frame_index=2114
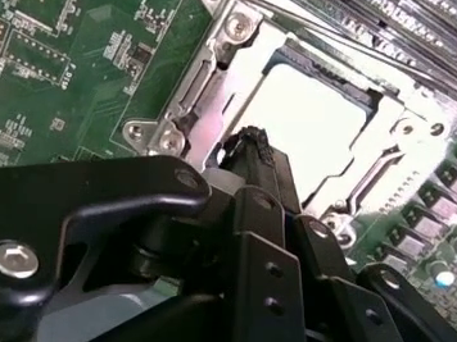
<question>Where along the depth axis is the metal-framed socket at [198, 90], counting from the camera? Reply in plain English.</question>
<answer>Somewhere near 17.4 cm.</answer>
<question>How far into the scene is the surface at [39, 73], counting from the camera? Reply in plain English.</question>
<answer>Roughly 17.6 cm from the viewpoint.</answer>
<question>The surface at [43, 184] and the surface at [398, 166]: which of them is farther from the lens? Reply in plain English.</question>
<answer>That would be the surface at [398, 166].</answer>
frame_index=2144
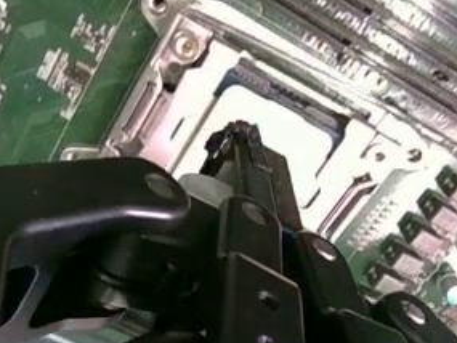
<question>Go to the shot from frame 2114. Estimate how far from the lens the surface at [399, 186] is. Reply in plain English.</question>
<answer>It's roughly 20.0 cm from the lens.</answer>
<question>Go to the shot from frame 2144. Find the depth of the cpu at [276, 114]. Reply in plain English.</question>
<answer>About 19.4 cm from the camera.</answer>
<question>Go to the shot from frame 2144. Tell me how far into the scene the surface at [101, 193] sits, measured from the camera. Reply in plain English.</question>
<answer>It's 10.4 cm away.</answer>
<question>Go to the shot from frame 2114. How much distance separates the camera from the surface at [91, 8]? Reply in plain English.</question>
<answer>The depth is 16.7 cm.</answer>
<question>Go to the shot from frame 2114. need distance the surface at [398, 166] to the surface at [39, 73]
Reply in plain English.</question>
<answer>Approximately 13.4 cm.</answer>
